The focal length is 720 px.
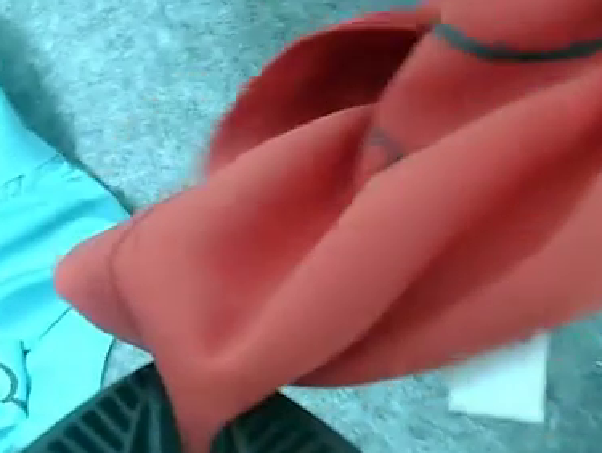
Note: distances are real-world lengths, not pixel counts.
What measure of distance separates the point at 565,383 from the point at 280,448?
188 millimetres

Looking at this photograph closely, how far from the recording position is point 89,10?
276 mm

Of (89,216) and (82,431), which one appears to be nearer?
(82,431)

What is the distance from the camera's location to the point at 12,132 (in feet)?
0.842

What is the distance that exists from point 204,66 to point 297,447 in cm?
19.5

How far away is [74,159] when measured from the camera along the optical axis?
0.278 meters

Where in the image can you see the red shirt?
(397,240)

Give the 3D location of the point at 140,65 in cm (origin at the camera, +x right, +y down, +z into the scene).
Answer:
(-6.1, -6.1, 27.5)

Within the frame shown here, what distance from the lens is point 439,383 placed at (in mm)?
268

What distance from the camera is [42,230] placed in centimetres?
27.1

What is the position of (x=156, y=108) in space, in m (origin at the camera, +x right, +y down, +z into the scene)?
(-0.055, -0.045, 0.275)

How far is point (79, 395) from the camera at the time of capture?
0.882ft

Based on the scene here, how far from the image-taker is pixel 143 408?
11.2 centimetres

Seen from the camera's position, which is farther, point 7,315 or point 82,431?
point 7,315

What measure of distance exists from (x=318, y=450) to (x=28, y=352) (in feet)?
0.620

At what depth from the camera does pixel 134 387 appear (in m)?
0.117

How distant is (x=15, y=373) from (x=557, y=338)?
0.196 meters
